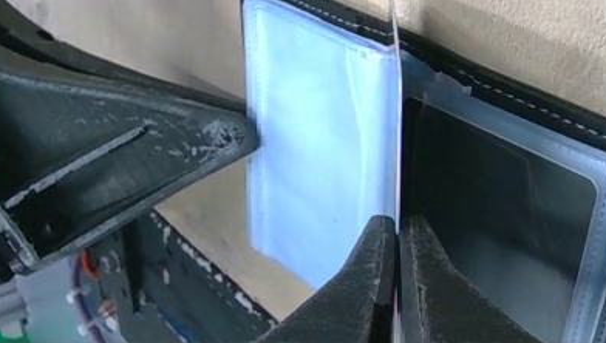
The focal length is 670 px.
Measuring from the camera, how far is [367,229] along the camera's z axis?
0.134 m

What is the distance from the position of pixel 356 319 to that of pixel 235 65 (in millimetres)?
176

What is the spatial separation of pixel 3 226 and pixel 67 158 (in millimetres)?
28

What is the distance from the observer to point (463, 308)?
0.295 ft

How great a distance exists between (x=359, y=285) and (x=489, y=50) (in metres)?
0.074

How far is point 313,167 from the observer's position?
0.212m

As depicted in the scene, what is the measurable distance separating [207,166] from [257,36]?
0.046 meters

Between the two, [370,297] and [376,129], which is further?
[376,129]

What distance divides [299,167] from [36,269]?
0.090m

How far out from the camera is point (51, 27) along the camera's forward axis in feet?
1.392

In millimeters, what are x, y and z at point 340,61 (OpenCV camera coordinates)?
(11, -30, 184)

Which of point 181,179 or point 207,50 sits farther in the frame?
point 207,50

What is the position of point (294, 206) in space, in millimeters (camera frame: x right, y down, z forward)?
(-2, 11, 227)

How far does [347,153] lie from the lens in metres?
0.196

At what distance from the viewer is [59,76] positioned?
0.716 ft

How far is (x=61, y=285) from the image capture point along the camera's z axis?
1.982ft

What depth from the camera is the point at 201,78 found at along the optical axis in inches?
10.93

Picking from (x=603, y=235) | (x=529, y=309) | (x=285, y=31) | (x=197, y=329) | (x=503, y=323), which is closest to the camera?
(x=503, y=323)

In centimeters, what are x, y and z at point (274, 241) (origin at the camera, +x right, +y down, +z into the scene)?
(-0.9, 2.5, 24.3)

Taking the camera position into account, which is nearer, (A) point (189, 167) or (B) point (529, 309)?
(B) point (529, 309)

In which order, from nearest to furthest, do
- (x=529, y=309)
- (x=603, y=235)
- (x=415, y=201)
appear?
(x=603, y=235)
(x=529, y=309)
(x=415, y=201)

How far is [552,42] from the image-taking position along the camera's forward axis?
0.135 m

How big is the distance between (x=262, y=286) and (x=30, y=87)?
125 mm
